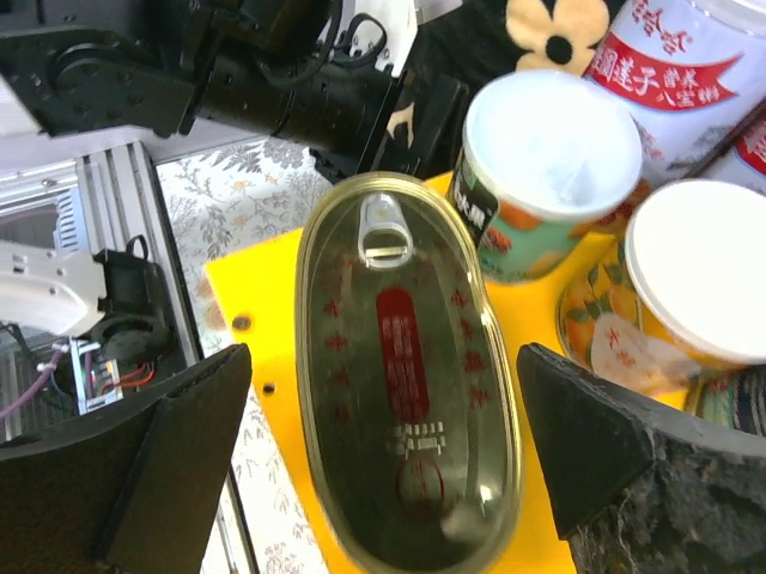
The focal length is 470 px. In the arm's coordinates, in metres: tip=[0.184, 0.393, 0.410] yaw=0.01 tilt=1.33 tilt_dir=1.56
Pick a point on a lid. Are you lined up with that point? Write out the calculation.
Lid: pixel (695, 239)
Where the gripper would land if it went straight down: (382, 364)
Offset right in the image ≈ 0.101 m
Offset up in the image ≈ 0.034 m
Image right, in the arm's axes = (cos(yaw), sin(yaw)) = (cos(0.01), sin(0.01)) = (1.000, 0.010)
Image up, in the arm's axes = (-sin(yaw), cos(yaw)) = (-0.010, 1.000)
Move = offset right × image right + offset up × image up = 0.101 × (1.000, 0.010) + 0.034 × (-0.010, 1.000) = (0.101, 0.035) m
New position = tip + move = (0.184, 0.393) + (0.101, 0.035) = (0.285, 0.428) m
Distance to move = √(0.101² + 0.035²) = 0.107 m
Lined up (within 0.02 m)? 0.107 ≥ 0.02, so no
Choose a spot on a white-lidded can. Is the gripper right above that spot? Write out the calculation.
White-lidded can: pixel (682, 60)
Where the gripper would land if it went straight down: (382, 364)
Offset right in the image ≈ 0.096 m
Offset up in the image ≈ 0.087 m
Image right, in the arm's axes = (cos(yaw), sin(yaw)) = (cos(0.01), sin(0.01)) = (1.000, 0.010)
Image up, in the arm's axes = (-sin(yaw), cos(yaw)) = (-0.010, 1.000)
Move = offset right × image right + offset up × image up = 0.096 × (1.000, 0.010) + 0.087 × (-0.010, 1.000) = (0.095, 0.088) m
New position = tip + move = (0.184, 0.393) + (0.095, 0.088) = (0.279, 0.481) m
Distance to move = √(0.095² + 0.088²) = 0.129 m
Lined up (within 0.02 m)? 0.129 ≥ 0.02, so no
